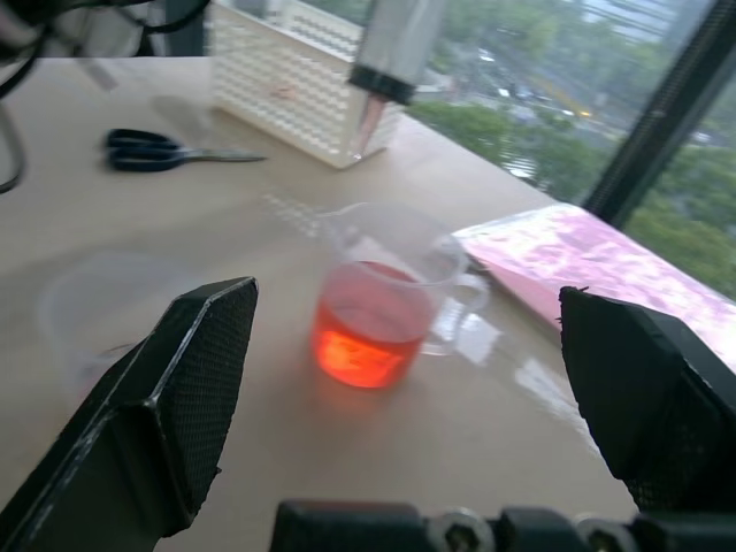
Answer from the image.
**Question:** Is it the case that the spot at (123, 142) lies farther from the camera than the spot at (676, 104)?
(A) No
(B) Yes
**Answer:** (A)

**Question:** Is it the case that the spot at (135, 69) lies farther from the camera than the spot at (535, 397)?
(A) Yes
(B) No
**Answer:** (A)

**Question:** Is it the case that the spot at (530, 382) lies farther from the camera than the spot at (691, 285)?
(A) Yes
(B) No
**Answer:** (B)

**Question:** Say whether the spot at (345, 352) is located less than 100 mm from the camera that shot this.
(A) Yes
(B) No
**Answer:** (B)

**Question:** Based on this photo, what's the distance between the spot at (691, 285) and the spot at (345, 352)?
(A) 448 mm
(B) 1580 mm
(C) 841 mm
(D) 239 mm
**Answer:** (A)

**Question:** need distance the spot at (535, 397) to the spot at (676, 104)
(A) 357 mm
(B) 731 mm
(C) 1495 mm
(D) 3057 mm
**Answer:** (B)

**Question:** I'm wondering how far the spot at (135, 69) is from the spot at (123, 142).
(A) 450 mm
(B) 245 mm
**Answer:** (B)

